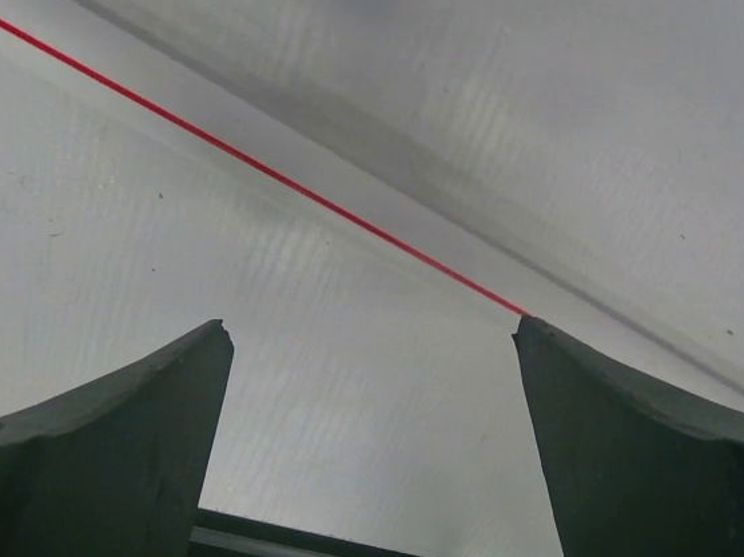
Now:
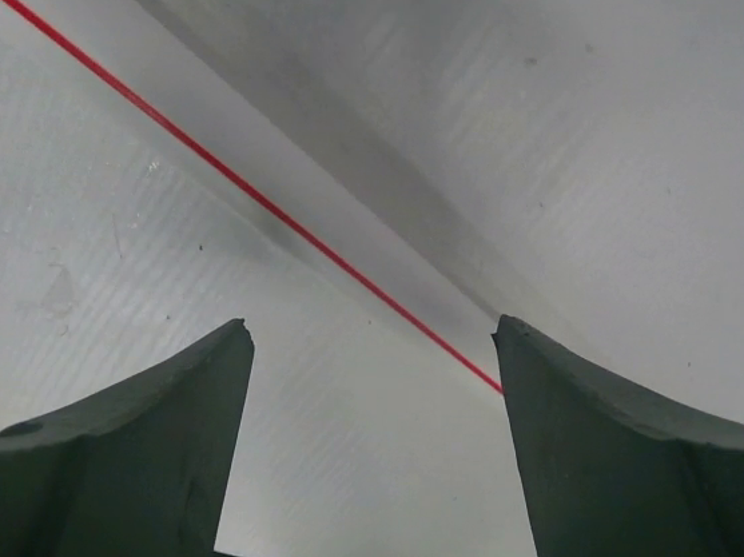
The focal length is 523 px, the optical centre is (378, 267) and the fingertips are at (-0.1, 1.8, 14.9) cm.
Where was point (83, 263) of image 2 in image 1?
[76, 229]
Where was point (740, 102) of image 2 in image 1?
out of view
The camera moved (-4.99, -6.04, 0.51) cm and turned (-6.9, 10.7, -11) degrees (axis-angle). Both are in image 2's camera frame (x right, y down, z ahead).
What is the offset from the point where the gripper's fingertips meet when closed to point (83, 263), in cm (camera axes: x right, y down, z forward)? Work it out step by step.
Match in image 1: (76, 229)
Lens distortion: small
With the camera's turn undone = (76, 229) rotated by (6.9, -10.7, 11) degrees = (-59, 77)
Shift in y = 77 − 263 = -186 px
Pixels from centre = 77 − 267 = -190 px
Depth = (focal length × move down − pixels from centre × move ahead) / shift = (523 × (-6.04) − (-190) × 0.51) / (-186) = (-3158.92 − (-96.9)) / (-186) = -3062.02 / (-186) = 16.5 cm
Right of the camera = (x − centre x) × depth / focal length = (83 − 378) × 16.5 / 523 = -9.3 cm
Down from the camera = (y − centre y) × depth / focal length = (263 − 267) × 16.5 / 523 = -0.1 cm
From the fingertips = (right, down, depth) − fingertips = (-9.3, -0.1, 16.5) − (-0.1, 1.8, 14.9) = (-9.2, -1.9, 1.6) cm
Between the fingers? no
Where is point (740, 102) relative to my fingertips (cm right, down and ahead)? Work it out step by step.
Match in image 1: out of view, so can't triangulate
Estimated depth ≈ 16.2 cm
Right of the camera ≈ 11.4 cm
Down from the camera ≈ -5.2 cm
From the fingertips = (right, down, depth) − fingertips = (11.4, -5.2, 16.2) − (-0.1, 1.8, 14.9) = (11.5, -7.0, 1.3) cm
Between the fingers? no
